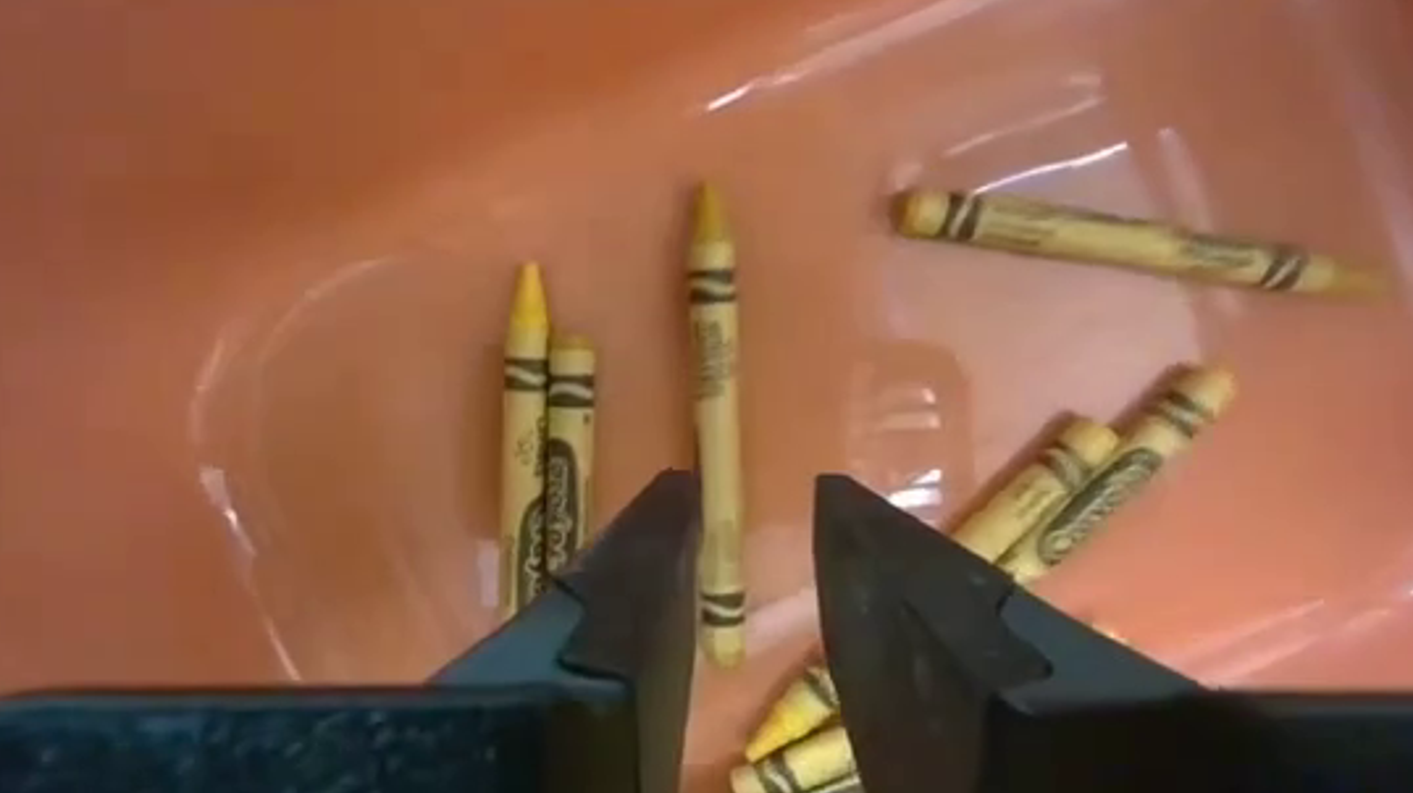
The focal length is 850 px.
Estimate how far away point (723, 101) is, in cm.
15.7
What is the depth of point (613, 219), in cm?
16.1
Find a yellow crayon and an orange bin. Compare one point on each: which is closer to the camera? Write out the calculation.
Yellow crayon: at (1015, 224), depth ≈ 15.7 cm
Orange bin: at (232, 108), depth ≈ 11.3 cm
Compare the depths: 11.3 < 15.7
Closer: orange bin
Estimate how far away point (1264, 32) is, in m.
0.155
